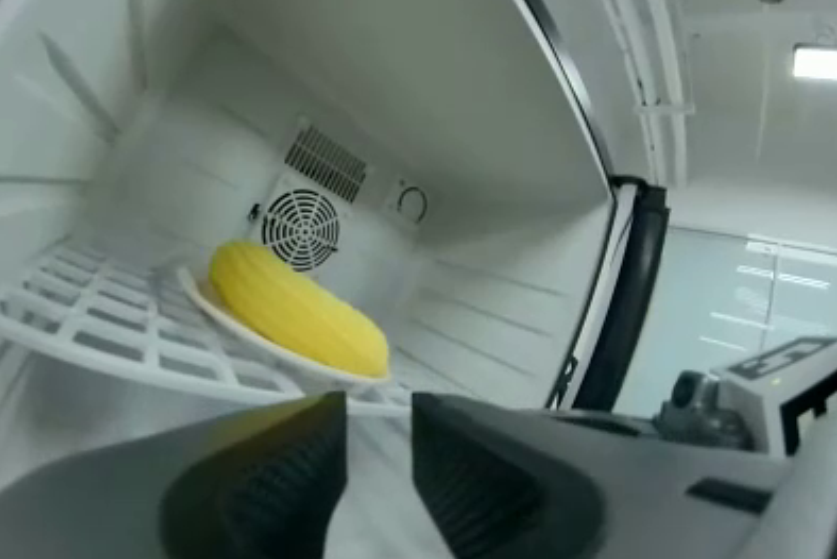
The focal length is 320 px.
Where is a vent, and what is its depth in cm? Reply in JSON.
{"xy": [313, 154], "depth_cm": 31.1}
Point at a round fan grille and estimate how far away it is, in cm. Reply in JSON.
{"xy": [298, 222], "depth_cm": 30.7}
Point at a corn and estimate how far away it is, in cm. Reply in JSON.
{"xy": [281, 305], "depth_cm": 18.0}
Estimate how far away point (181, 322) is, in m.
0.16
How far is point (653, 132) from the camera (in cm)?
179.7
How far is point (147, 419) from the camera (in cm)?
23.6
